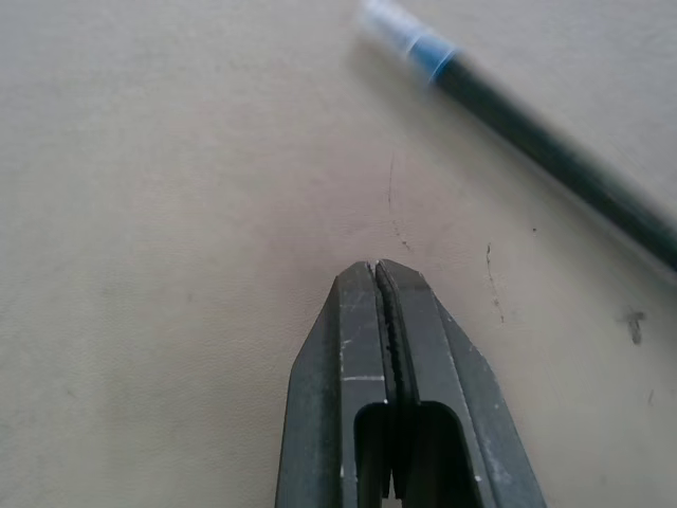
How far does the camera sit from the surface at (x=577, y=112)?
a. 32 mm
b. 58 mm
c. 105 mm
c
i need the depth for the pen at (x=528, y=137)
a. 236 mm
b. 157 mm
c. 105 mm
d. 70 mm
c
How far into the scene is the surface at (x=127, y=103), counting from the camera?
a. 55 mm
b. 114 mm
c. 79 mm
b
For this image, is the camera closer to the surface at (x=324, y=336) or not, when compared with the surface at (x=144, y=176)?
a. No
b. Yes
b
How far off is the surface at (x=384, y=58) from whoever took this picture?
a. 204 mm
b. 370 mm
c. 671 mm
d. 112 mm
d
How far from the camera would you say the surface at (x=285, y=157) is?
a. 109 mm
b. 66 mm
c. 179 mm
a
